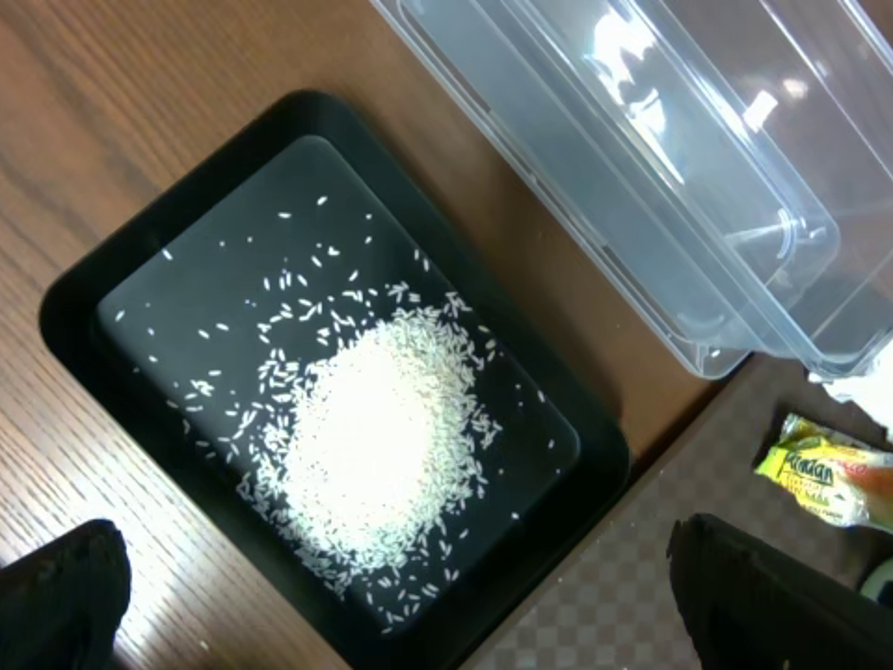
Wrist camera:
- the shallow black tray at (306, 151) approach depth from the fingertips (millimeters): 277
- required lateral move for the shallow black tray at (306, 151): left
